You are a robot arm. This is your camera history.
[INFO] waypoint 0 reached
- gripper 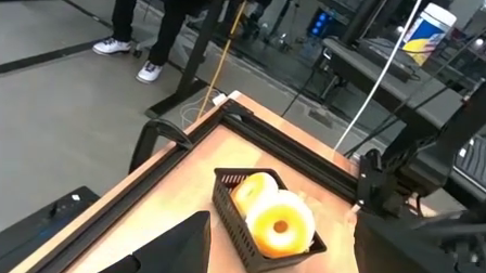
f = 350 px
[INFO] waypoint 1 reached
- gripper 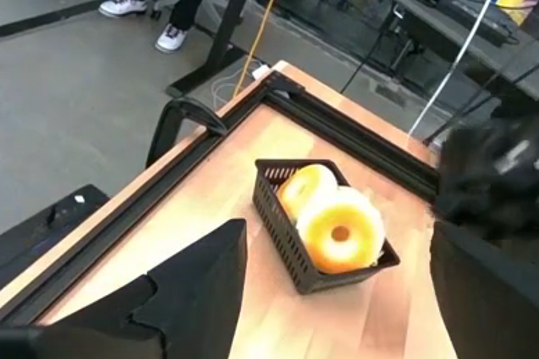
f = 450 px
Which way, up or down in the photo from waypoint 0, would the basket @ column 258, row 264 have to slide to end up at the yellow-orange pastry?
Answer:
up
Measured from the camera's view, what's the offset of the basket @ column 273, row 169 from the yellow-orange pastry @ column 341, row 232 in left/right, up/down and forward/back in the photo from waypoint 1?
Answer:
0.070 m left, 0.060 m up, 0.070 m forward
